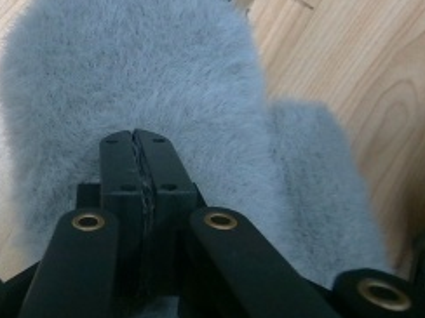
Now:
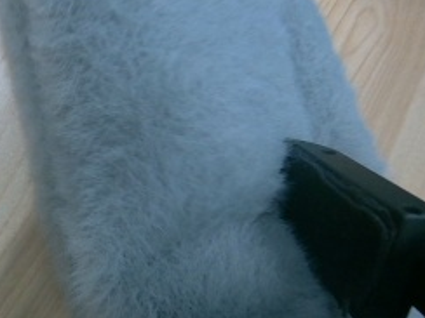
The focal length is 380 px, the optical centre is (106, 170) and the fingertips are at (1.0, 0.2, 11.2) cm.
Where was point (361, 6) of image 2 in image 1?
[390, 100]
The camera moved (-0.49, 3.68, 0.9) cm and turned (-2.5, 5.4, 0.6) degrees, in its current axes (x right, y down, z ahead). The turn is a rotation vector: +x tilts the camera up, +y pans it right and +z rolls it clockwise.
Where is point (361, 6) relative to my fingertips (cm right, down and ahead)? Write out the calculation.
Match in image 1: (390, 100)
Lens distortion: small
With the camera's turn undone = (390, 100) rotated by (2.5, -5.4, -0.6) degrees = (339, 85)
Shift in y = 85 - 6 = 79 px
Pixels from centre = 85 - 170 = -85 px
Depth = (focal length * move down - pixels from centre * move ahead) / shift = (380 * 3.68 - (-85) * 0.9) / 79 = (1398.4 - (-76.5)) / 79 = 1474.9 / 79 = 18.7 cm
Right of the camera: about 12.7 cm
Down from the camera: about -8.2 cm
From the fingertips = (right, down, depth) - fingertips = (12.7, -8.2, 18.7) - (1.0, 0.2, 11.2) = (11.7, -8.4, 7.5) cm
Would closing now pinch that exact spot? no
